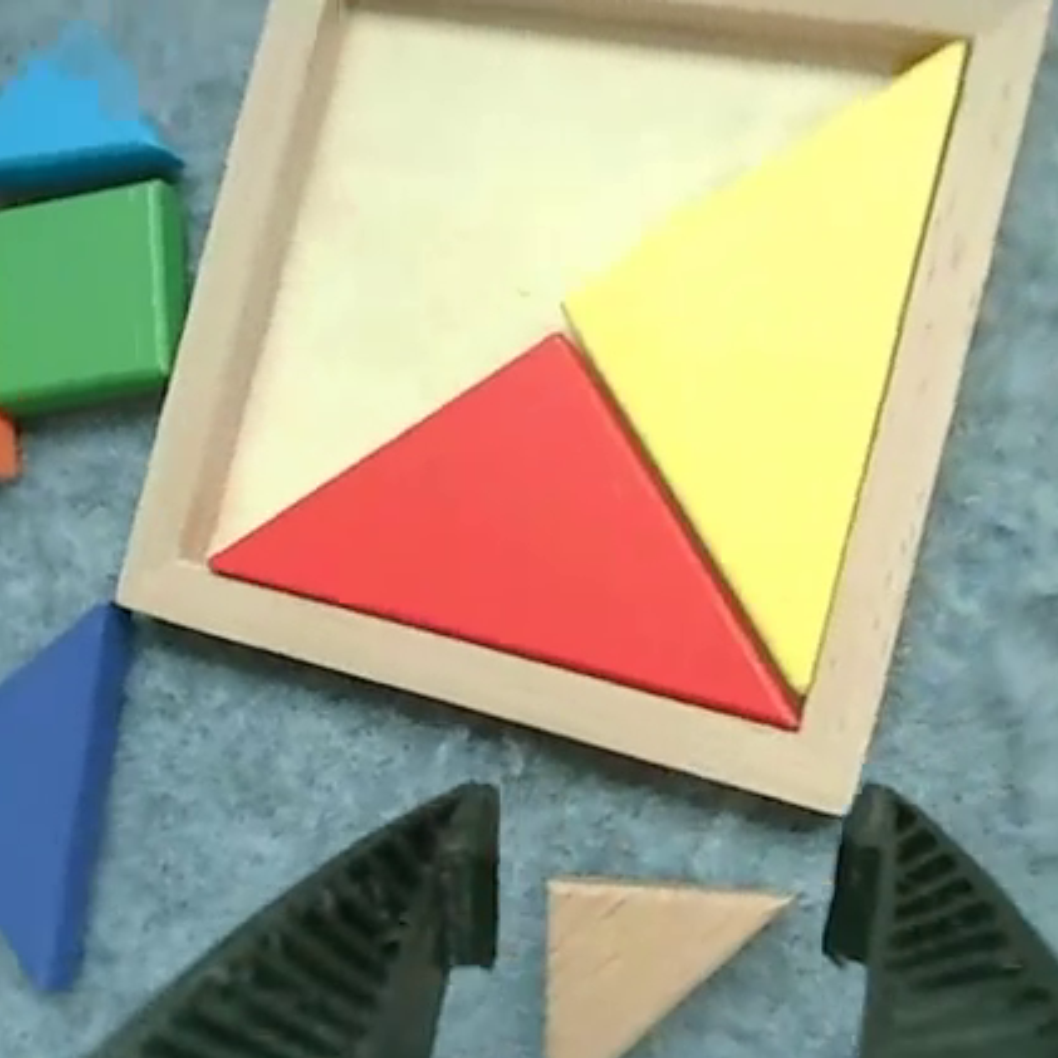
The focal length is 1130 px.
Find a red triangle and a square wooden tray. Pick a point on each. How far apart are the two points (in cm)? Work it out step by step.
Red triangle: at (516, 526), depth ≈ 16.9 cm
Square wooden tray: at (805, 767), depth ≈ 15.7 cm
Difference in the image plane ≈ 5.3 cm
Depth difference = 16.9 - 15.7 = 1.2 cm
Distance = √(difference in the image plane² + depth difference²) = √(5.3² + 1.2²) = 5.4 cm
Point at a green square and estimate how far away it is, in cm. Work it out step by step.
Position in the image: (84, 270)
Edges: (81, 195), (90, 403)
Apparent size = √((90 - 81)² + (403 - 195)²) = 208 px
Real size ≈ 3.6 cm
Distance from the camera = focal length · real size / apparent size = 1130 · 3.6 / 208 = 19.6 cm
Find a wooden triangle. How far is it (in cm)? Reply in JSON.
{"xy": [632, 948], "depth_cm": 16.0}
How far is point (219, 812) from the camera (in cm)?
18.7
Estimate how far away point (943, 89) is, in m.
0.16
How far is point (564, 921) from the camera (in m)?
0.16
